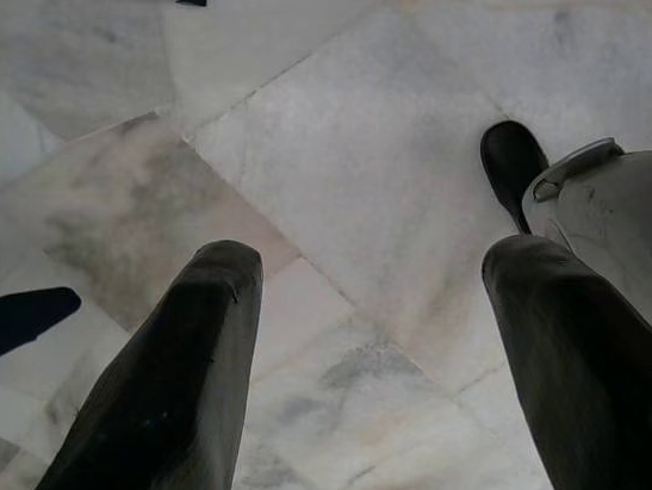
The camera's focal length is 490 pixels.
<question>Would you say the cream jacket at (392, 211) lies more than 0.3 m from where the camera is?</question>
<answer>not in view</answer>
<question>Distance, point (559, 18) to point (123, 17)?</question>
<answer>0.560 m</answer>
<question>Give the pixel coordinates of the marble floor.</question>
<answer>(348, 135)</answer>
